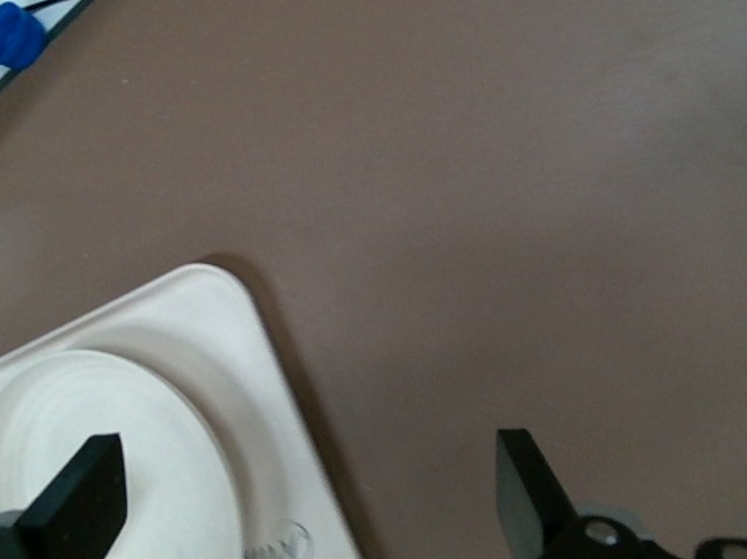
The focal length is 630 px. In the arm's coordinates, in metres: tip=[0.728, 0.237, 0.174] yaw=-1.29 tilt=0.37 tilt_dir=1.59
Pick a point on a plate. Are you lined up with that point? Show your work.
Plate: at (180, 543)
Spot straight below the gripper: (445, 321)
Error right in the picture ≈ -0.163 m
Error up in the picture ≈ -0.143 m
Picture right, in the arm's axes = (cos(yaw), sin(yaw)) = (cos(-1.29), sin(-1.29)) = (0.277, -0.961)
Picture up, in the arm's axes = (-sin(yaw), cos(yaw)) = (0.961, 0.277)
Move = error right * picture right + error up * picture up = -0.163 * (0.277, -0.961) + (-0.143) * (0.961, 0.277) = (-0.183, 0.117) m
Goal = tip + move = (0.728, 0.237) + (-0.183, 0.117) = (0.545, 0.354) m
Distance to move = sqrt((-0.183)^2 + 0.117^2) = 0.217 m
Lined up (within 0.02 m)? 0.217 >= 0.02, so no
